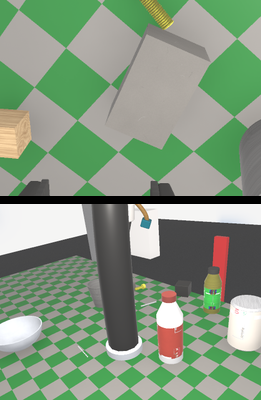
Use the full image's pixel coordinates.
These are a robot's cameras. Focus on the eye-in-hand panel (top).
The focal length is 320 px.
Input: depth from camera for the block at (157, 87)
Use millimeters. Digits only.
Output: 213
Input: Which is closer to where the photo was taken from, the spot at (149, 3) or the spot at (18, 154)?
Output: spot at (149, 3)
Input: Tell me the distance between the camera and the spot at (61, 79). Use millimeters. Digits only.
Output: 252
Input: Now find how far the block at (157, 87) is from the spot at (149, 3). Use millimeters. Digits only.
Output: 56
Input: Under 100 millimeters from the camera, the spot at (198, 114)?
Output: nope
